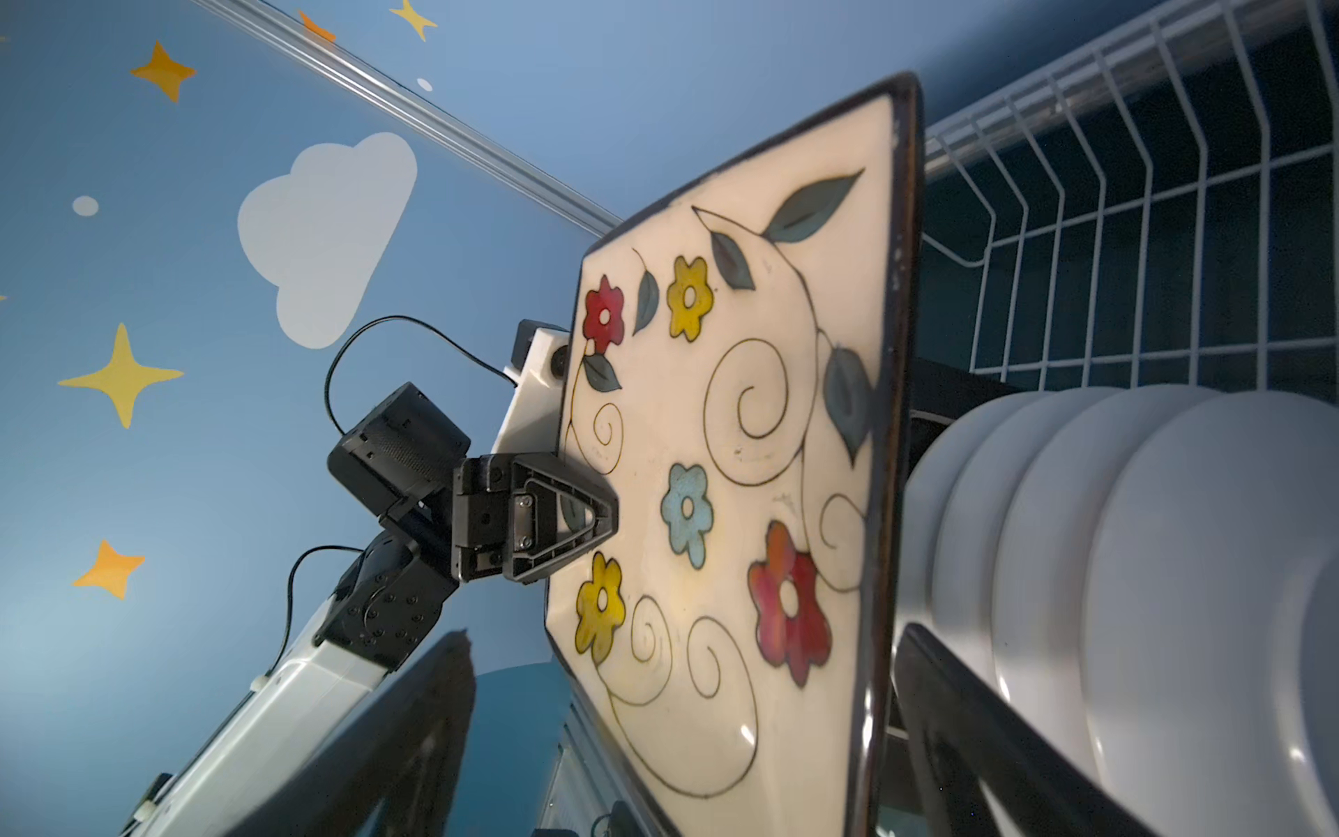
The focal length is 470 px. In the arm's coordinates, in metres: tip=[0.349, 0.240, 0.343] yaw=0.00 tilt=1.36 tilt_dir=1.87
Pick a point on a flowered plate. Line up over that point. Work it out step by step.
Flowered plate: at (736, 408)
Spot straight below the gripper: (848, 685)
Error right in the picture ≈ -0.007 m
Error up in the picture ≈ 0.079 m
Picture right, in the arm's axes = (cos(yaw), sin(yaw)) = (cos(0.00), sin(0.00)) = (1.000, 0.000)
Picture up, in the arm's axes = (-sin(yaw), cos(yaw)) = (0.000, 1.000)
Move = error right × picture right + error up × picture up = -0.007 × (1.000, 0.000) + 0.079 × (0.000, 1.000) = (-0.007, 0.079) m
Target = tip + move = (0.349, 0.240) + (-0.007, 0.079) = (0.342, 0.319) m
Distance to move = √((-0.007)² + 0.079²) = 0.079 m
Already lined up (within 0.02 m)? 0.079 ≥ 0.02, so no
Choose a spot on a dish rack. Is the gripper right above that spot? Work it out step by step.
Dish rack: at (1132, 248)
Spot straight below the gripper: (848, 685)
Error right in the picture ≈ 0.125 m
Error up in the picture ≈ 0.257 m
Picture right, in the arm's axes = (cos(yaw), sin(yaw)) = (cos(0.00), sin(0.00)) = (1.000, 0.000)
Picture up, in the arm's axes = (-sin(yaw), cos(yaw)) = (0.000, 1.000)
Move = error right × picture right + error up × picture up = 0.125 × (1.000, 0.000) + 0.257 × (0.000, 1.000) = (0.125, 0.257) m
Target = tip + move = (0.349, 0.240) + (0.125, 0.257) = (0.474, 0.497) m
Distance to move = √(0.125² + 0.257²) = 0.286 m
Lined up (within 0.02 m)? 0.286 ≥ 0.02, so no
